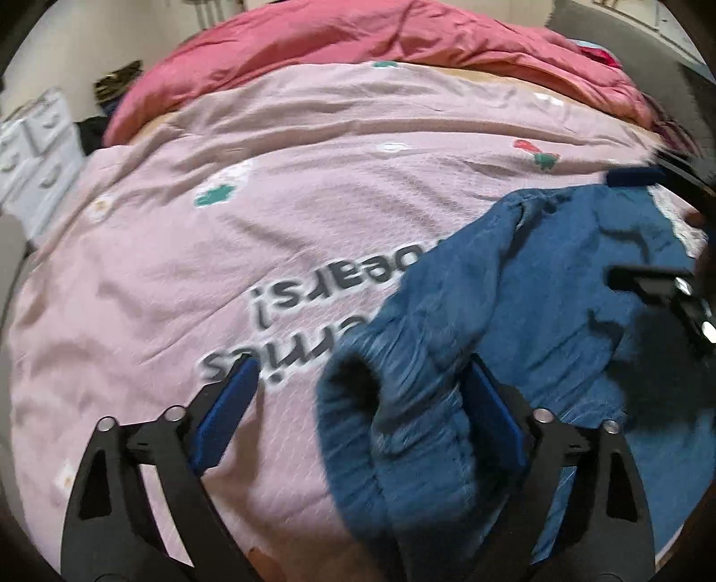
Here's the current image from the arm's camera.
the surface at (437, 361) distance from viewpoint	3.7 inches
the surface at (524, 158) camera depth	8.0 inches
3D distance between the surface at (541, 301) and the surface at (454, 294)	2.6 inches
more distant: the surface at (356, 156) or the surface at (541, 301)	the surface at (356, 156)
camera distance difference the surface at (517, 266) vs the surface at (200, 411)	2.3 inches
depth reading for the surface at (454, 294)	3.7 inches
